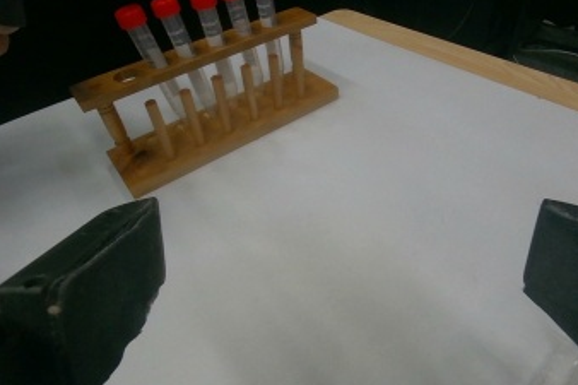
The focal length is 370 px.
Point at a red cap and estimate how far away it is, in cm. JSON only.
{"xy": [130, 16], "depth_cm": 28.3}
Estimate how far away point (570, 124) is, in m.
0.362
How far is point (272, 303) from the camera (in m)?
0.248
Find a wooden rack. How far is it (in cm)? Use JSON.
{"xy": [187, 142], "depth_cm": 35.8}
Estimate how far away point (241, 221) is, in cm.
30.1
